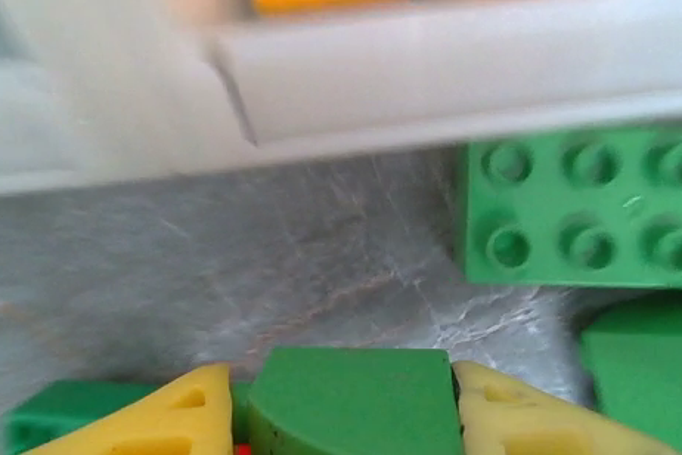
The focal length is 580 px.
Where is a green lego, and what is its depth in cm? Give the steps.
Position in the image: (679, 209)
Edge pixels: (627, 285), (631, 129)
Size in pixels = sqrt((631 - 627)^2 + (285 - 129)^2) = 156 px
Physical size ≈ 3.1 cm
Distance = focal length * physical size / size in pixels = 580 * 3.1 / 156 = 11.5 cm
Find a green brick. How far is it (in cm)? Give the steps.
Position in the image: (355, 435)
Edge pixels: (251, 443), (461, 443)
Size in pixels = 461 - 251 = 210 px
Physical size ≈ 2.6 cm
Distance = focal length * physical size / size in pixels = 580 * 2.6 / 210 = 7.2 cm
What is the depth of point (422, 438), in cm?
6.8
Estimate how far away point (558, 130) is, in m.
0.11
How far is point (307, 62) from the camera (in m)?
0.09
